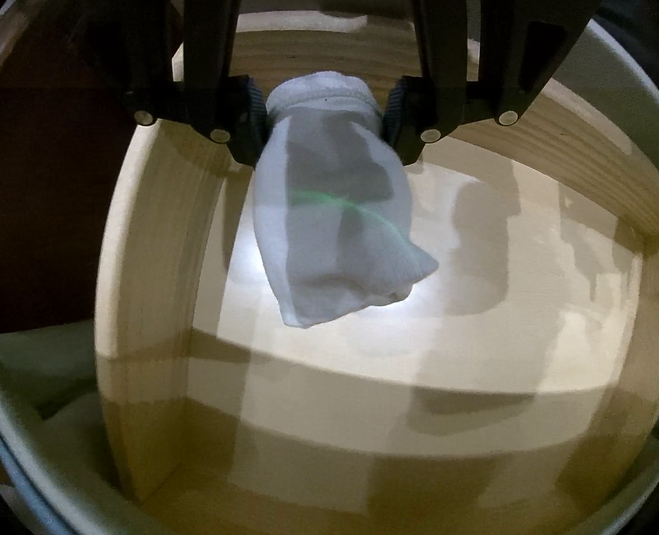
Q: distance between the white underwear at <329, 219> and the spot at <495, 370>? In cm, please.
14.2
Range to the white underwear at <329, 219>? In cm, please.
7.9
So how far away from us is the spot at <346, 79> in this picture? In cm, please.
8.1
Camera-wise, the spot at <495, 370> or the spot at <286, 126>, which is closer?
spot at <286, 126>
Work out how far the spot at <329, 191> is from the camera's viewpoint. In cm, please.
7.9
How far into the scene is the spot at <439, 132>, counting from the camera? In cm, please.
7.1
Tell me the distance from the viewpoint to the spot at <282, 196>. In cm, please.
8.1
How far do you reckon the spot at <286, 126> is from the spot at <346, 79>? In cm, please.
3.0
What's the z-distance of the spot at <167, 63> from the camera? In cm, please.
4.9
